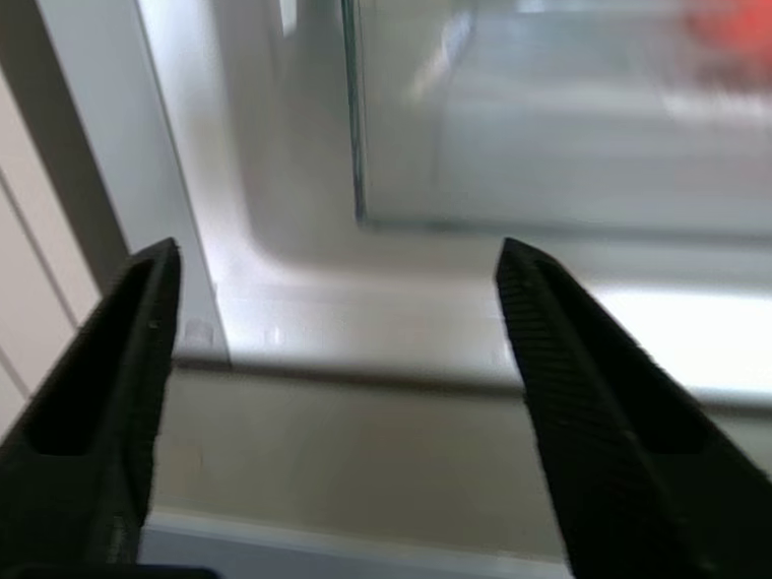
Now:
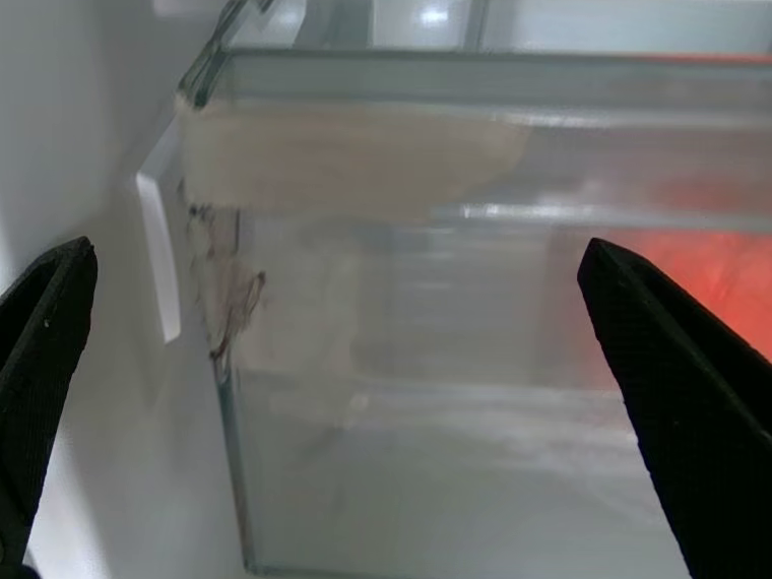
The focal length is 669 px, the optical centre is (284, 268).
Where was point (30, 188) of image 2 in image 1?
out of view
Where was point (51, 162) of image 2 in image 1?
out of view
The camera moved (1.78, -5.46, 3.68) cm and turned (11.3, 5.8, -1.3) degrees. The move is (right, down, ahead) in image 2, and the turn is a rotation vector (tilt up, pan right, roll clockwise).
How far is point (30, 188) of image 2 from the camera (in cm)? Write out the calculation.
Same point in image 1: out of view, so can't triangulate
Depth ≈ 12.3 cm
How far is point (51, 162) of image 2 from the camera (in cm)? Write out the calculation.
Same point in image 1: out of view, so can't triangulate
Depth ≈ 12.5 cm
